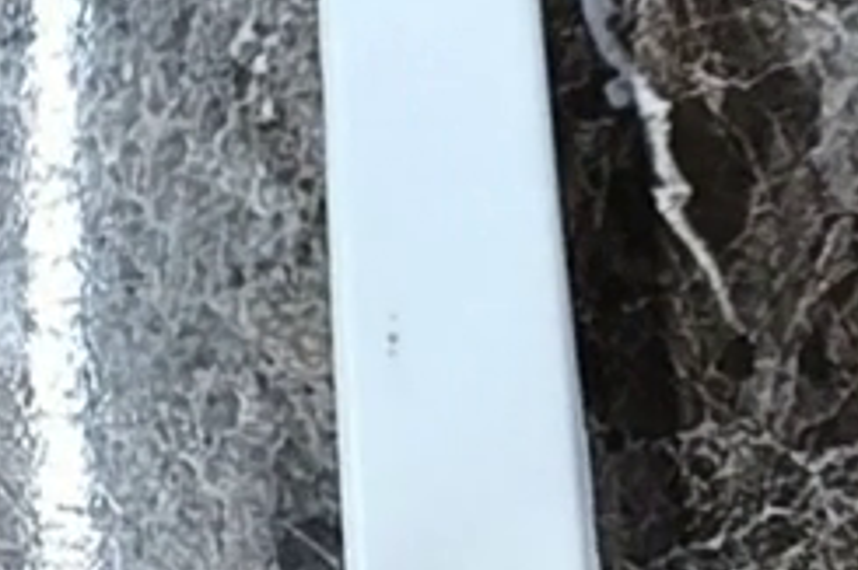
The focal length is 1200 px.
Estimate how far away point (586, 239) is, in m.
0.171
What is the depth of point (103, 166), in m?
0.179
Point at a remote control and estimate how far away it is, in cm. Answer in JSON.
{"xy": [460, 452], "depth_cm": 14.0}
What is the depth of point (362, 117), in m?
0.150
